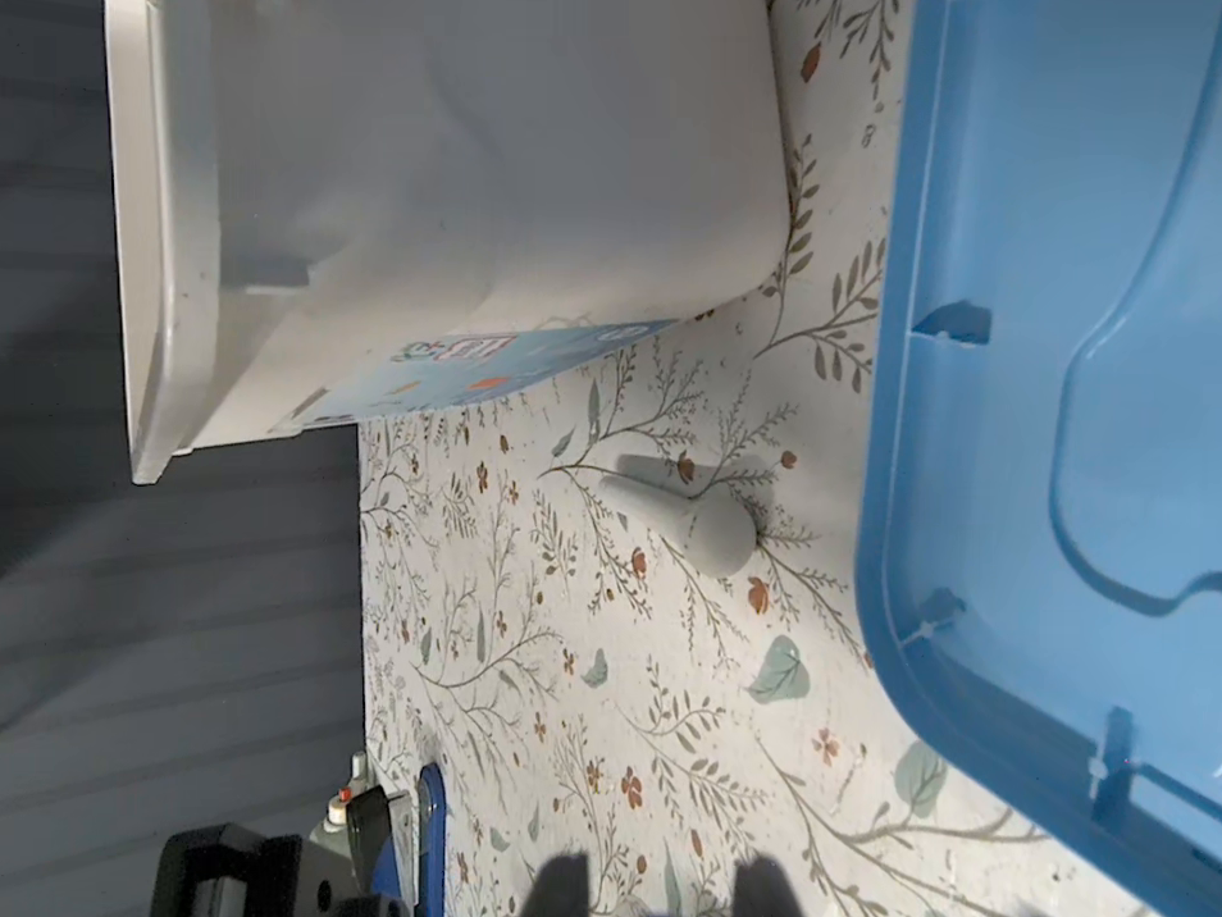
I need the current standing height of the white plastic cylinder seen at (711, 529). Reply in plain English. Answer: Its top is 2.3cm up.
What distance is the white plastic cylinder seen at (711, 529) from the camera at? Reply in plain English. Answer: Estimated at 28.1cm.
